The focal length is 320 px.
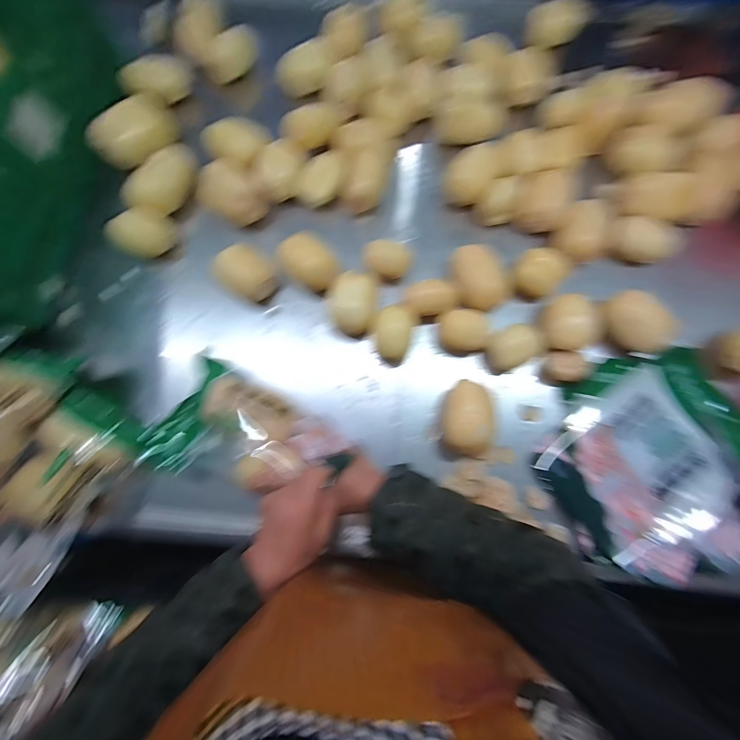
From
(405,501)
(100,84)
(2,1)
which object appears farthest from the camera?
(100,84)

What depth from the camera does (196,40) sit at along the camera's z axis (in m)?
0.629

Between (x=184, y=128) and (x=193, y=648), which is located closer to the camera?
(x=193, y=648)

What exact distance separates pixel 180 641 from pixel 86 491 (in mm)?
291

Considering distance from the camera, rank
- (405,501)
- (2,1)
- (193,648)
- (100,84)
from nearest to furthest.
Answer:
(193,648) < (405,501) < (2,1) < (100,84)

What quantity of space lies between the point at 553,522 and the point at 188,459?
54.8 cm

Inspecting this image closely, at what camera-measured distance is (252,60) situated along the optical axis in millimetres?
687

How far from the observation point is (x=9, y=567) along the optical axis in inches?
15.93

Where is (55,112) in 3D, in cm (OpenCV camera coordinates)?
(-53.0, -43.4, 54.3)

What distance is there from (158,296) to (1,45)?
40.5 centimetres

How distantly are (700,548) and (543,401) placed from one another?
279mm

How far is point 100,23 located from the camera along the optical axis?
1.902ft

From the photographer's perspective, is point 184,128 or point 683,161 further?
point 184,128

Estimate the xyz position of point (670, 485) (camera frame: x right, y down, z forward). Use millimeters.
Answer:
(449, 173, 481)

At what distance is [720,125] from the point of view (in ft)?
1.808

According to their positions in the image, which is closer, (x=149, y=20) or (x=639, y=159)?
(x=639, y=159)

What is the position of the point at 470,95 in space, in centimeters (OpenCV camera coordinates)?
(18.2, -49.9, 58.5)

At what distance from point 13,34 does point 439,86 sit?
26.70 inches

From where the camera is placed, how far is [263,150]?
22.13 inches

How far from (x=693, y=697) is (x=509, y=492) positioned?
0.667 m

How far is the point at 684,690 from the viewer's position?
65.0 cm

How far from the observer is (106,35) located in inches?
23.41

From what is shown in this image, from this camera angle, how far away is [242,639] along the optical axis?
0.244 m
